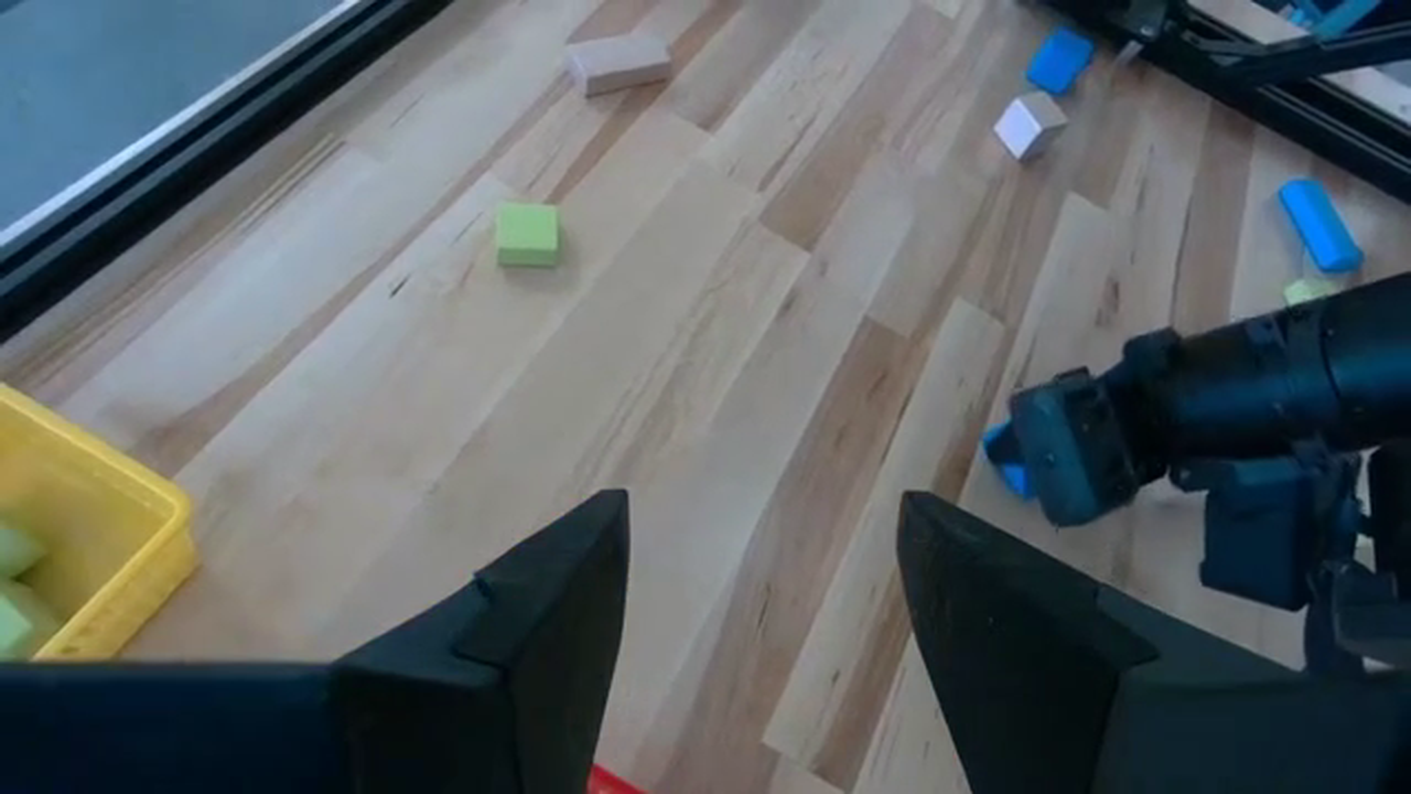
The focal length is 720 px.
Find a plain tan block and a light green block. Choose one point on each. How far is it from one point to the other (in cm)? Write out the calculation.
Plain tan block: pixel (625, 62), depth ≈ 44.6 cm
Light green block: pixel (525, 221), depth ≈ 37.2 cm
Difference across the image ≈ 12.6 cm
Depth difference = 44.6 − 37.2 = 7.4 cm
Straight-line distance = √(difference across the image² + depth difference²) = √(12.6² + 7.4²) = 14.6 cm
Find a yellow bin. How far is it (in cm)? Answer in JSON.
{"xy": [104, 514], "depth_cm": 27.3}
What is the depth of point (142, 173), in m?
0.334
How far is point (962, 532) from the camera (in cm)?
9.0
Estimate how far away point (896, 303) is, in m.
0.425
